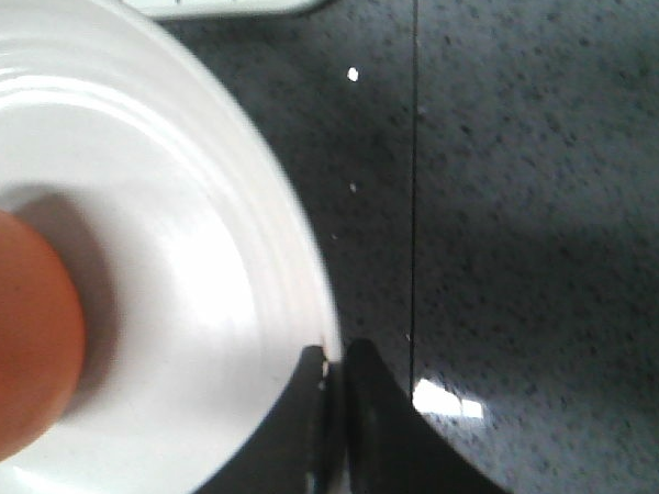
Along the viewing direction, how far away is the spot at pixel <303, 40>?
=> 8.8 inches
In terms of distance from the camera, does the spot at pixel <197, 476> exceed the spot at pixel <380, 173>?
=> no
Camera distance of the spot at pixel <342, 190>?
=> 8.6 inches
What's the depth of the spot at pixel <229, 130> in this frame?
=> 5.2 inches
